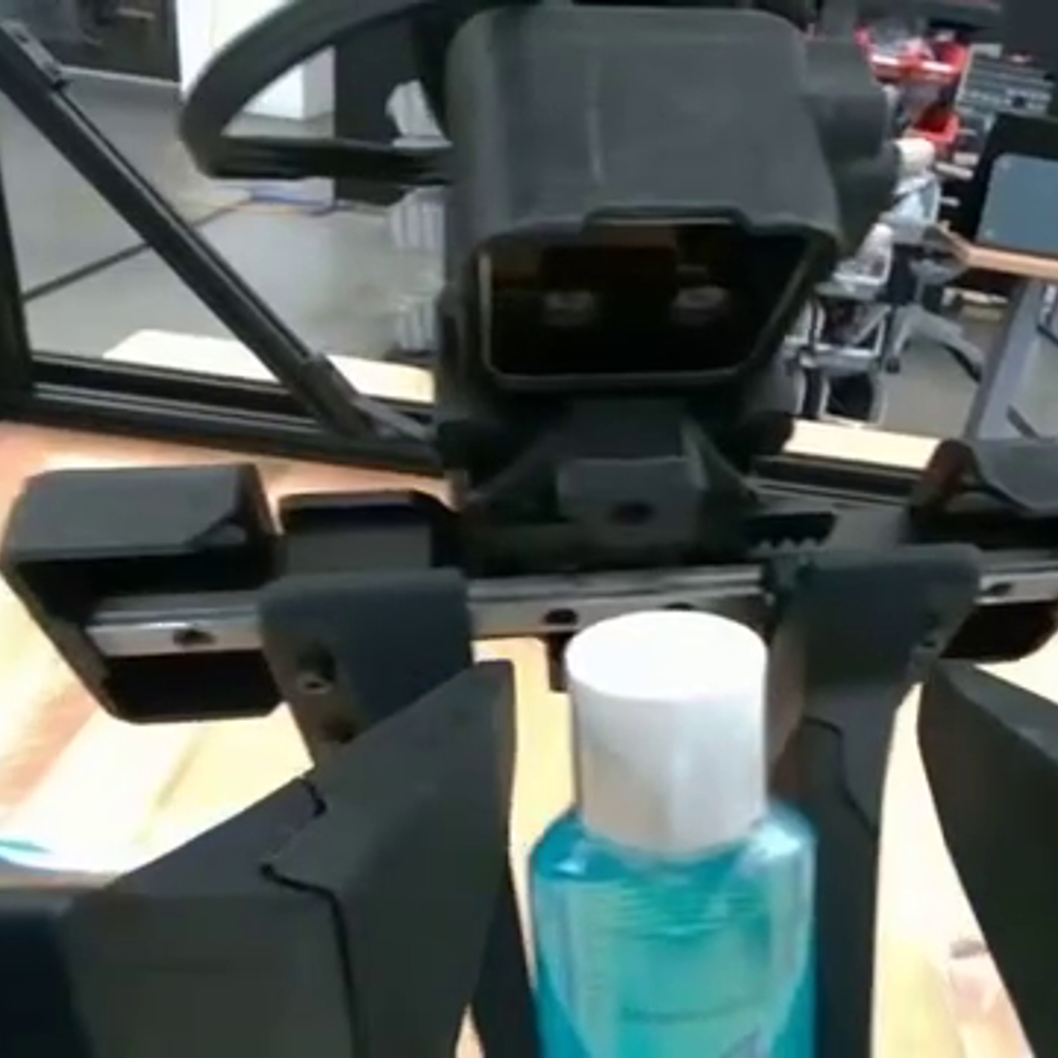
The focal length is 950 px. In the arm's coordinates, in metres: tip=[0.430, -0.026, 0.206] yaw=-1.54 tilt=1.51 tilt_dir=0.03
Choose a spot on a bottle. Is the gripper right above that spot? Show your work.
Bottle: pixel (665, 856)
Spot straight below the gripper: (716, 696)
Offset right in the picture ≈ -0.005 m
Offset up in the picture ≈ -0.015 m
Picture right, in the arm's axes = (cos(yaw), sin(yaw)) = (cos(-1.54), sin(-1.54)) = (0.031, -1.000)
Picture up, in the arm's axes = (-sin(yaw), cos(yaw)) = (1.000, 0.031)
Move = offset right * picture right + offset up * picture up = -0.005 * (0.031, -1.000) + (-0.015) * (1.000, 0.031) = (-0.015, 0.005) m
Goal = tip + move = (0.430, -0.026) + (-0.015, 0.005) = (0.415, -0.021) m
Distance to move = sqrt((-0.015)^2 + 0.005^2) = 0.016 m
Lined up (within 0.02 m)? 0.016 < 0.02, so yes
